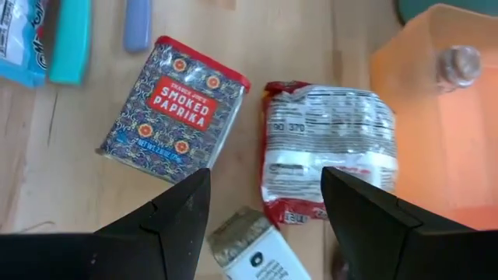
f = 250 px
Question: how far is the pouch away from the gripper tips
Report lengths in cm. Just the number.
Answer: 9.3

Question: Can you tell me the distance from the gripper's fingers to the tin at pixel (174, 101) (cm)? Just the number.
Answer: 8.0

